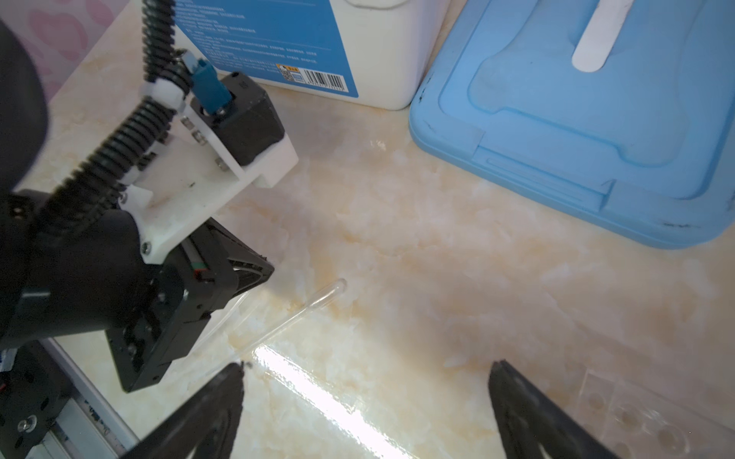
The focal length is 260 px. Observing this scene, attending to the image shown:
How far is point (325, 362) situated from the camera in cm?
20.9

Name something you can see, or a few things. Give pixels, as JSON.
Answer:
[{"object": "clear rack", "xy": [636, 413]}]

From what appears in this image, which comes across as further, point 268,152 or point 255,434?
point 255,434

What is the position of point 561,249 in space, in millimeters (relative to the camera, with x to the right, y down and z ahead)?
(150, 14, 197)

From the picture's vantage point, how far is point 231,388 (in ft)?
0.282

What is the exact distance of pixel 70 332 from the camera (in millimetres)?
111

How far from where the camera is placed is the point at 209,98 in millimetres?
116

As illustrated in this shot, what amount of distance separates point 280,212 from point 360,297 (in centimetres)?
11.1

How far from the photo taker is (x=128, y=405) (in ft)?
0.761

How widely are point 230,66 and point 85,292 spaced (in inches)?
10.16

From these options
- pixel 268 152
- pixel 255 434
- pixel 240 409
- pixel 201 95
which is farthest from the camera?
pixel 255 434

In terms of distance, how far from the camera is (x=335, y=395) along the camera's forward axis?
7.93 inches

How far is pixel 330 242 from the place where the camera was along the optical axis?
0.235 meters

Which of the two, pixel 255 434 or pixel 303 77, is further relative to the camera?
pixel 303 77

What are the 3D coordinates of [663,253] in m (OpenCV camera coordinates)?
(0.213, 0.015, 0.184)

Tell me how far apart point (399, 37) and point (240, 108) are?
123 millimetres

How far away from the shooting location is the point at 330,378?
0.206m

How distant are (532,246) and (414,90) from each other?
16.4 centimetres
